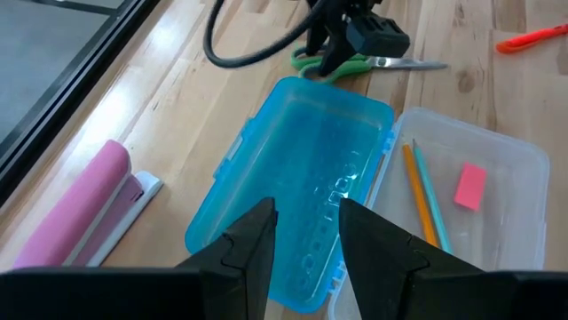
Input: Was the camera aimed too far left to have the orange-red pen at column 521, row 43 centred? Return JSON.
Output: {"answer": "yes"}
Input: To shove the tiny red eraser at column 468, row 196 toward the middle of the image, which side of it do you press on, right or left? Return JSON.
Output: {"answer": "right"}
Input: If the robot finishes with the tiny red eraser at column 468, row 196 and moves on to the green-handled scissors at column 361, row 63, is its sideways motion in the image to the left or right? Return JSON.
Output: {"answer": "left"}
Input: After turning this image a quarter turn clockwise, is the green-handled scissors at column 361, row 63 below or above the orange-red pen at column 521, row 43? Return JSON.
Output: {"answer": "above"}
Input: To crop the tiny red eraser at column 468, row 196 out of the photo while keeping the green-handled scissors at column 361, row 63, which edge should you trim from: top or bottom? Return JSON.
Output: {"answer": "bottom"}
